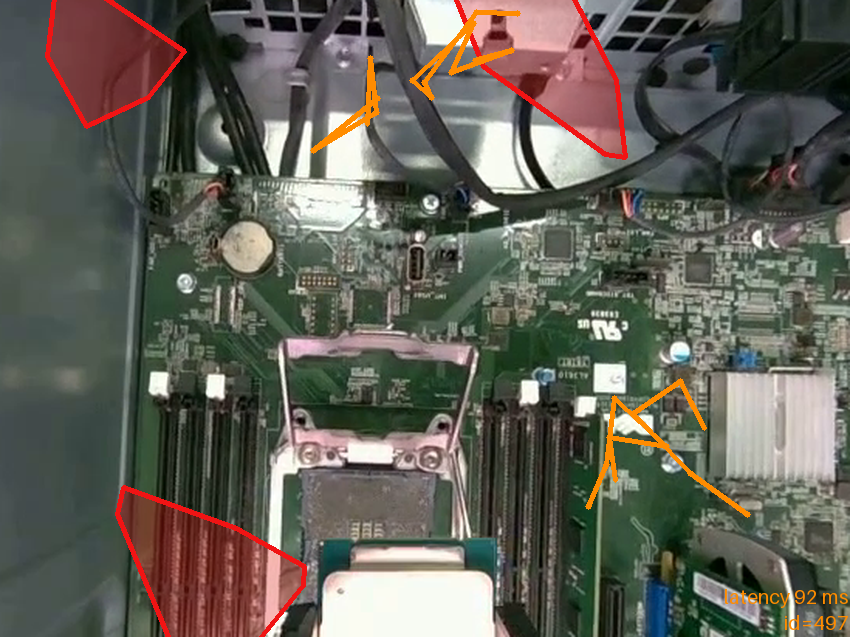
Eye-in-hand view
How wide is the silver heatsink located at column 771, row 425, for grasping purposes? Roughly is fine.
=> 5 cm
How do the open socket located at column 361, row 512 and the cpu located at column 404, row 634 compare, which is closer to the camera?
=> the cpu
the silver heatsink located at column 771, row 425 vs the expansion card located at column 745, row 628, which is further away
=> the silver heatsink
